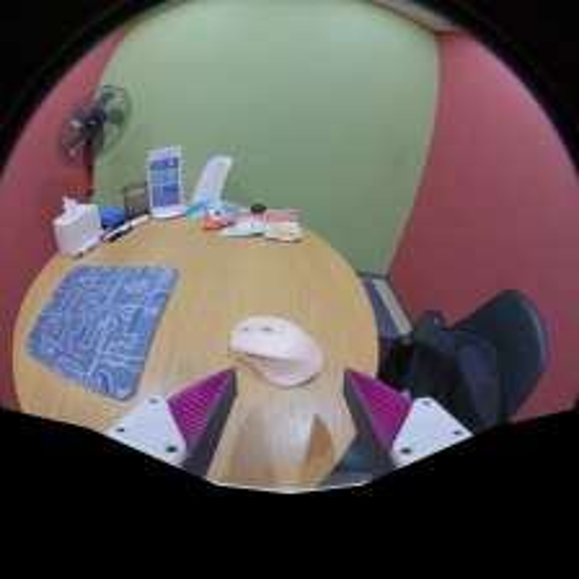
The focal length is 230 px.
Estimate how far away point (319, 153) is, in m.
1.153
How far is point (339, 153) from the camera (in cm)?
115.6
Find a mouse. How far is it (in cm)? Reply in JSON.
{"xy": [280, 350], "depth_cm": 23.7}
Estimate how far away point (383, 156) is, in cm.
115.9
